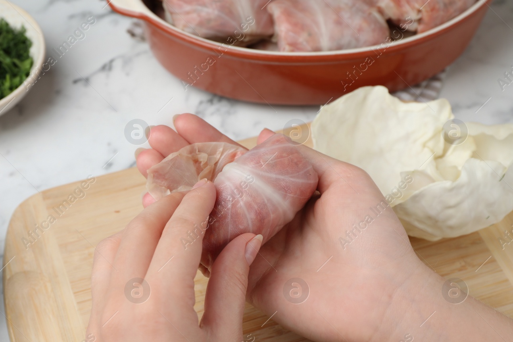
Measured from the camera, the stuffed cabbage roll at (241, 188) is 42.5 centimetres away.
